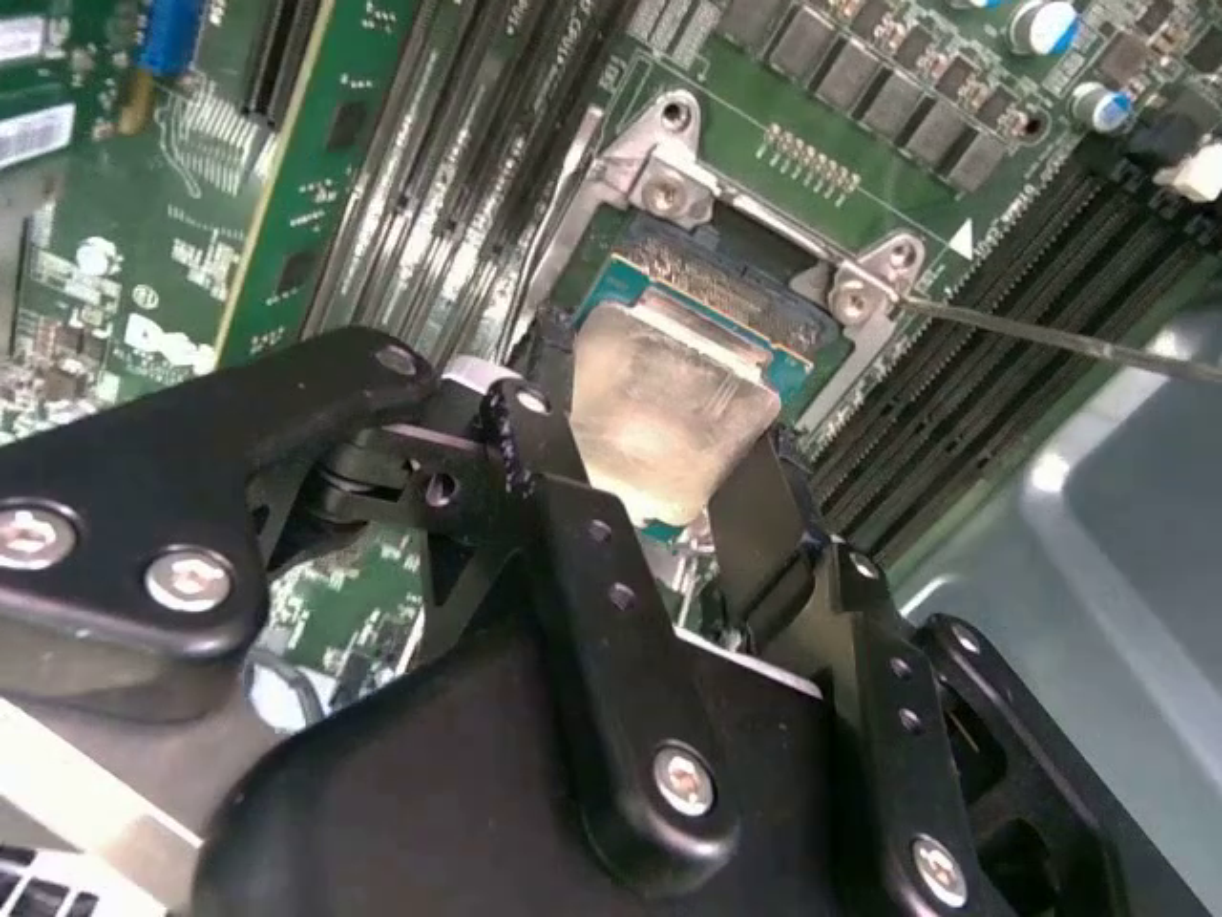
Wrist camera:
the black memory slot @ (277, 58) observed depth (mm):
130
